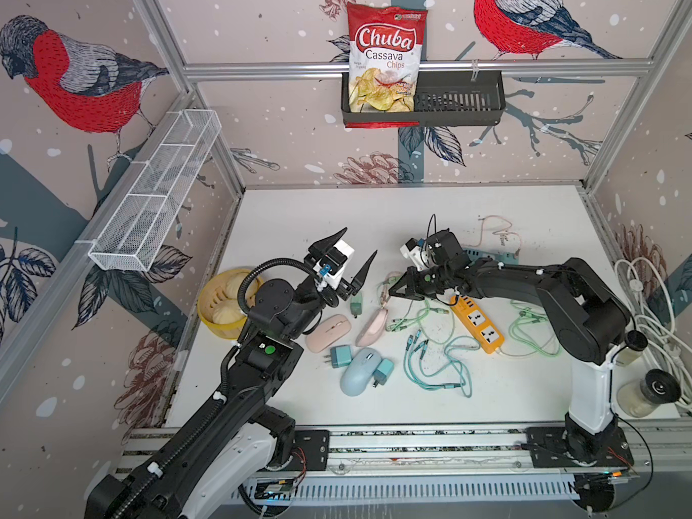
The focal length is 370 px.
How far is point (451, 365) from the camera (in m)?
0.86
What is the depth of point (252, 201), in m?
1.23
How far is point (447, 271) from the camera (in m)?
0.77
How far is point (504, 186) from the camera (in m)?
1.28
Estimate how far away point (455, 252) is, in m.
0.79
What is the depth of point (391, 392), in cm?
82.4
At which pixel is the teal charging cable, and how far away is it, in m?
(453, 374), 0.849 m
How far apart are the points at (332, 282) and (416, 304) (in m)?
0.39
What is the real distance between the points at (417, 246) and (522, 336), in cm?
33.8
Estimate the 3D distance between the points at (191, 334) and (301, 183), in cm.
56.3
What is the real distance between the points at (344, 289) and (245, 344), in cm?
17.7
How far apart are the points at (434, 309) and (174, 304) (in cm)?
66.2
